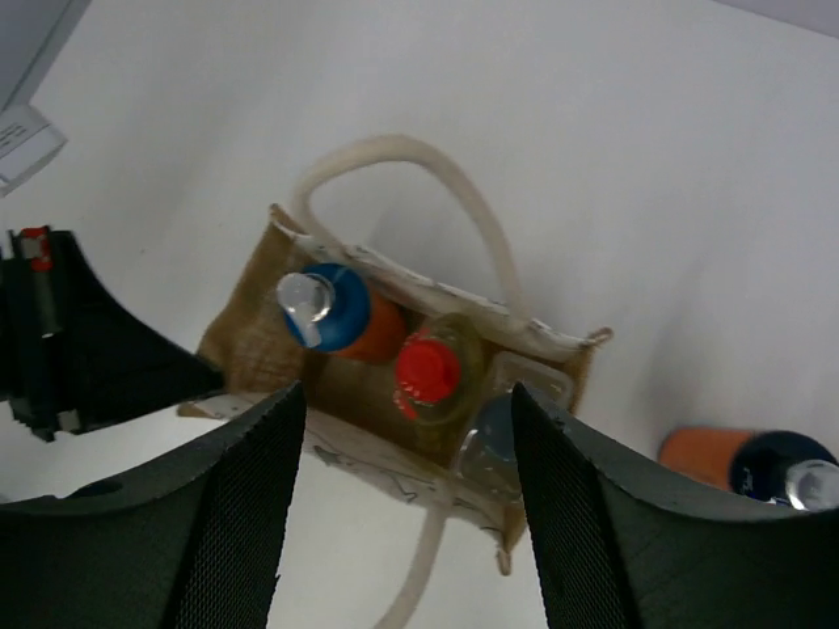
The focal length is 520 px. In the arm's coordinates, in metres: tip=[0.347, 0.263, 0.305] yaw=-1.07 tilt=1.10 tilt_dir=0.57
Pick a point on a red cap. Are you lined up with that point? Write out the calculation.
Red cap: at (429, 370)
Going straight down, the gripper lands at: (438, 408)
Error right in the image: about -0.002 m
Error up in the image: about 0.016 m
Image right, in the arm's axes = (cos(yaw), sin(yaw)) = (cos(-1.07), sin(-1.07)) = (0.480, -0.877)
Image up, in the arm's axes = (-sin(yaw), cos(yaw)) = (0.877, 0.480)
Move = error right * image right + error up * image up = -0.002 * (0.480, -0.877) + 0.016 * (0.877, 0.480) = (0.013, 0.009) m
New position = tip + move = (0.347, 0.263) + (0.013, 0.009) = (0.360, 0.272) m
Length of the move = sqrt(0.013^2 + 0.009^2) = 0.016 m
Lined up (within 0.02 m)? 0.016 < 0.02, so yes
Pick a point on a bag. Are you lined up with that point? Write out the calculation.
Bag: at (249, 346)
Going straight down, the gripper lands at: (438, 408)
Error right in the image: about -0.131 m
Error up in the image: about 0.043 m
Image right, in the arm's axes = (cos(yaw), sin(yaw)) = (cos(-1.07), sin(-1.07)) = (0.480, -0.877)
Image up, in the arm's axes = (-sin(yaw), cos(yaw)) = (0.877, 0.480)
Move = error right * image right + error up * image up = -0.131 * (0.480, -0.877) + 0.043 * (0.877, 0.480) = (-0.025, 0.136) m
New position = tip + move = (0.347, 0.263) + (-0.025, 0.136) = (0.322, 0.399) m
Length of the move = sqrt((-0.025)^2 + 0.136^2) = 0.138 m
Lined up (within 0.02 m)? 0.138 >= 0.02, so no
